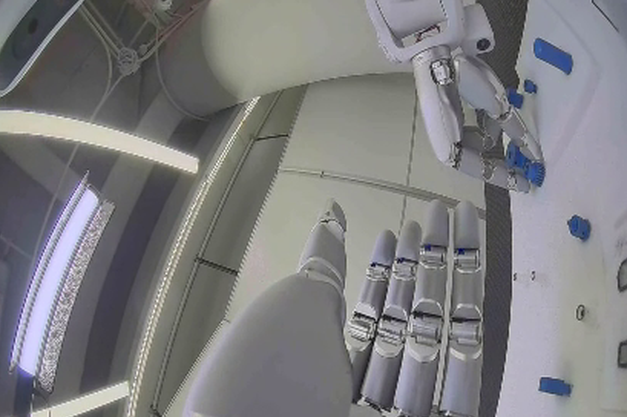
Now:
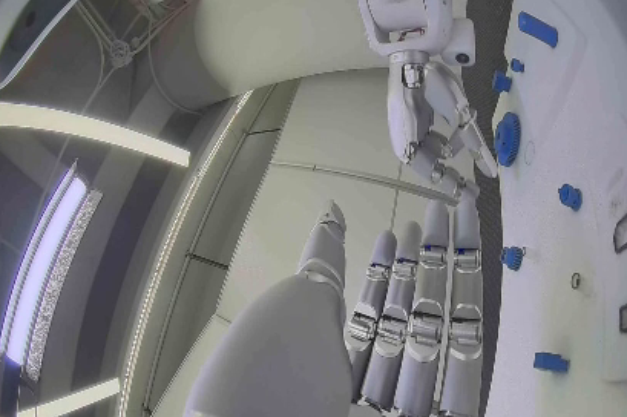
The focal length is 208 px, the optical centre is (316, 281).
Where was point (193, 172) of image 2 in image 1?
[202, 178]
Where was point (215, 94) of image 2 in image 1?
[223, 100]
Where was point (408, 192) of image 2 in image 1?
[413, 197]
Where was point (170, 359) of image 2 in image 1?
[179, 362]
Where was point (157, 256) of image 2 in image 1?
[166, 261]
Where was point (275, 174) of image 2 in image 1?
[283, 179]
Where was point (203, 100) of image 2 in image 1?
[210, 107]
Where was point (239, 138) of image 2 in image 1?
[247, 144]
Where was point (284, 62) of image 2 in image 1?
[291, 68]
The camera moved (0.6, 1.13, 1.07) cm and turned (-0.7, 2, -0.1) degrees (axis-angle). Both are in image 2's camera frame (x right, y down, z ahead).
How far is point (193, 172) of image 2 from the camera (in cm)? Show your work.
Same point in image 1: (202, 178)
Lens distortion: too large to triangulate
Depth by eye ≈ 127.2 cm
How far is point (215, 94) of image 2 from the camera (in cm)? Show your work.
Same point in image 1: (223, 100)
Lens distortion: too large to triangulate
Depth by eye ≈ 123.6 cm
